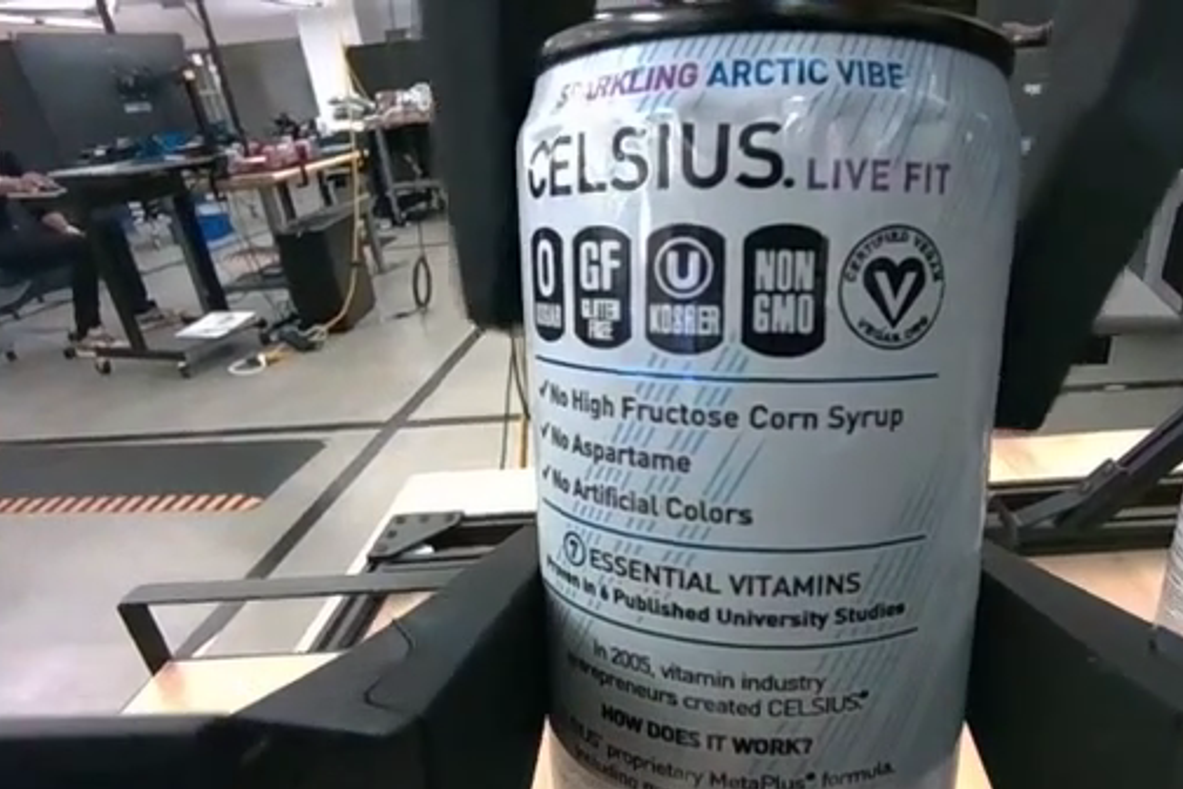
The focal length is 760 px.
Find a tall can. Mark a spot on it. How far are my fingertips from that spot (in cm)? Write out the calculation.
Where the fingertips would meet: at (750, 562), depth ~ 11.0 cm
Tall can: at (771, 142), depth ~ 6.4 cm
Forward = object depth - fingertip depth = 6.4 - 11.0 = -4.6 cm
Right of the fingertips ~ -0.2 cm
Down from the fingertips ~ -4.3 cm
Straight-line distance = sqrt(forward**2 + right**2 + down**2) = sqrt((-4.6)**2 + (-0.2)**2 + (-4.3)**2) = 6.3 cm
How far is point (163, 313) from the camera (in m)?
3.869
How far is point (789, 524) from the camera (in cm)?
7.1
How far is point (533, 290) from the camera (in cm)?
7.9
